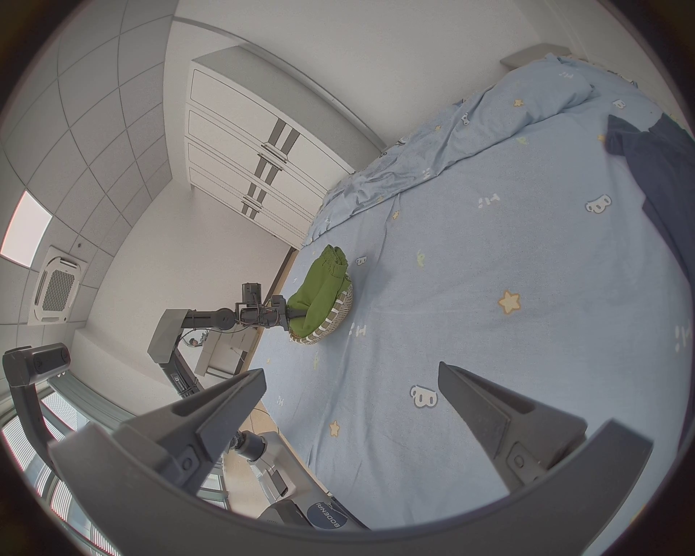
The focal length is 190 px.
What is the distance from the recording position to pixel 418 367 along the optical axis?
0.974ft

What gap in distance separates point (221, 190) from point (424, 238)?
2.350 m

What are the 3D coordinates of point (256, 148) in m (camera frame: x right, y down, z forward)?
(-0.720, -1.040, 1.230)

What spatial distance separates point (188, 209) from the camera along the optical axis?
2.722m

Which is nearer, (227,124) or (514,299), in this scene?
(514,299)

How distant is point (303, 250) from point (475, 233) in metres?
1.159

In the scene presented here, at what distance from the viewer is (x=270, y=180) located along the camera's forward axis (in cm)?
153.7

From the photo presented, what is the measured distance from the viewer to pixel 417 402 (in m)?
0.263

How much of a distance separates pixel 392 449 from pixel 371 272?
431mm

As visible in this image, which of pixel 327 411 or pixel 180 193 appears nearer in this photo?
pixel 327 411

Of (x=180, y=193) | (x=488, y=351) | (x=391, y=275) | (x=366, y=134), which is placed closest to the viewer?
(x=488, y=351)

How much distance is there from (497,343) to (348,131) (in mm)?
1663

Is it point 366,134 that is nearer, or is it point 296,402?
point 296,402

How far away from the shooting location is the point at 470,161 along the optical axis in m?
0.422

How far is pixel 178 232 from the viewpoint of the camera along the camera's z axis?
2.606 m

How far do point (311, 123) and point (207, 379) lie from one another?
3724 mm

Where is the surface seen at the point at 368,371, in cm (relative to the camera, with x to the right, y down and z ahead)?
(4.6, 19.8, 37.4)

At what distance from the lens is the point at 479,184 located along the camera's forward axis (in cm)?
37.1

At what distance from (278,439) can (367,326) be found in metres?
0.477

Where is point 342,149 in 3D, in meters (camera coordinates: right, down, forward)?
(-0.025, -0.927, 1.195)

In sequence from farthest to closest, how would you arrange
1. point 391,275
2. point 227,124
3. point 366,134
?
1. point 366,134
2. point 227,124
3. point 391,275

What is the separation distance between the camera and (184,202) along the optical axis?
2.675 meters

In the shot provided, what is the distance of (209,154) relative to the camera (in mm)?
1338
